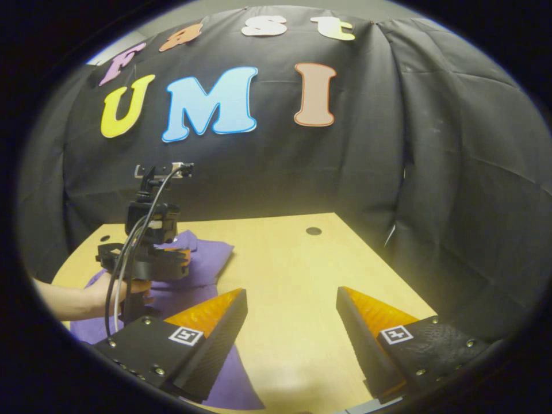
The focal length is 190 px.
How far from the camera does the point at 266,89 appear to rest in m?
0.489

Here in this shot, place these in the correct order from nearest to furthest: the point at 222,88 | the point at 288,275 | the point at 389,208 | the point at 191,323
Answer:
the point at 191,323 < the point at 288,275 < the point at 222,88 < the point at 389,208

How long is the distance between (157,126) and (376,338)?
0.770m

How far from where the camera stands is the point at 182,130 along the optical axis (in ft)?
1.708

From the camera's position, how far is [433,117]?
352mm

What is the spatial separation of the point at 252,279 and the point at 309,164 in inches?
18.11

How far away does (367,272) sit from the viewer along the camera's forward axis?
1.177 ft

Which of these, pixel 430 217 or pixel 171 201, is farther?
pixel 171 201

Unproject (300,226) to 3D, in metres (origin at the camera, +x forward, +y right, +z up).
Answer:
(0.585, 0.078, -0.072)

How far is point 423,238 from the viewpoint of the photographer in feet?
1.504

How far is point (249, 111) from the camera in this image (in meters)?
0.515

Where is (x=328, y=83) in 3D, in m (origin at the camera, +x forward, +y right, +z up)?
(0.490, 0.168, 0.493)

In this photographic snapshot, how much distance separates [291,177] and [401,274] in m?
0.590

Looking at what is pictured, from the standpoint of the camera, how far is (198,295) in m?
0.298

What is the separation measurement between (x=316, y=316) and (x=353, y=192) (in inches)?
20.65

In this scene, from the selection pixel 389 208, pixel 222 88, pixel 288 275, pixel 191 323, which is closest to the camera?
pixel 191 323

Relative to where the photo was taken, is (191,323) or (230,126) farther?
(230,126)

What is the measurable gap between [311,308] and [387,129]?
0.651 meters

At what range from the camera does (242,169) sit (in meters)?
0.600

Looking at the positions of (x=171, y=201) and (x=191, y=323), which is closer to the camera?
(x=191, y=323)

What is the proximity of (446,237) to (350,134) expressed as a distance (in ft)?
1.721

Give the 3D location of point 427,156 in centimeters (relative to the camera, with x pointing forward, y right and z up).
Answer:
(41.2, 46.8, 18.8)

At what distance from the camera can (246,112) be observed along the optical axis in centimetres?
51.4
